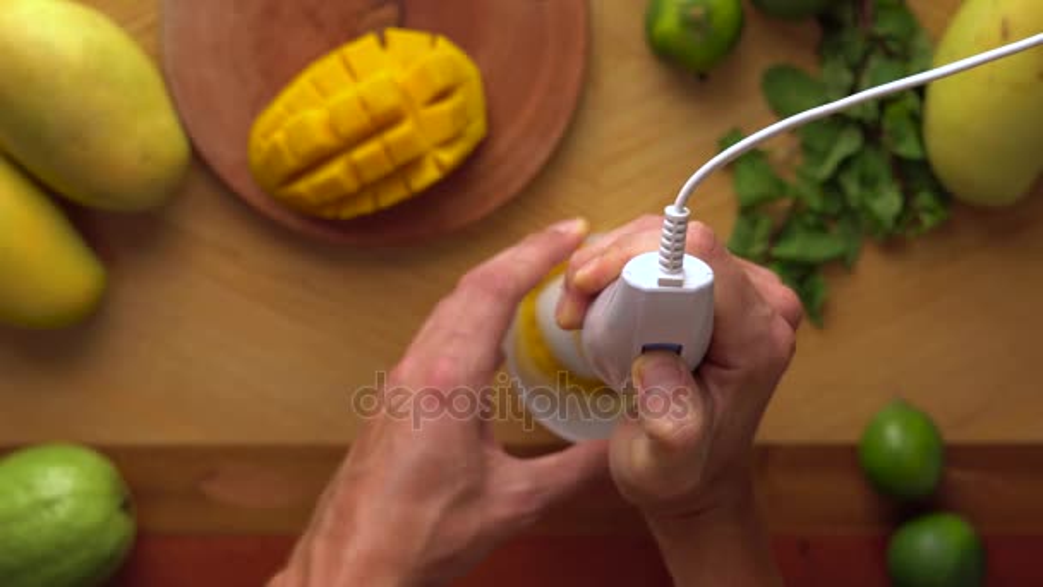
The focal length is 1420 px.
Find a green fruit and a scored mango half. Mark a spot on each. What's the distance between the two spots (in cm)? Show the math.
Green fruit: pixel (903, 452), depth ~ 65.3 cm
Scored mango half: pixel (369, 126), depth ~ 63.9 cm
Offset in the image plane ~ 28.6 cm
Depth offset = 65.3 - 63.9 = 1.4 cm
Total distance = sqrt(offset in the image plane**2 + depth offset**2) = sqrt(28.6**2 + 1.4**2) = 28.6 cm
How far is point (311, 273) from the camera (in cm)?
68.4
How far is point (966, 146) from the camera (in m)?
0.631
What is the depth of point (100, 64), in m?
0.623
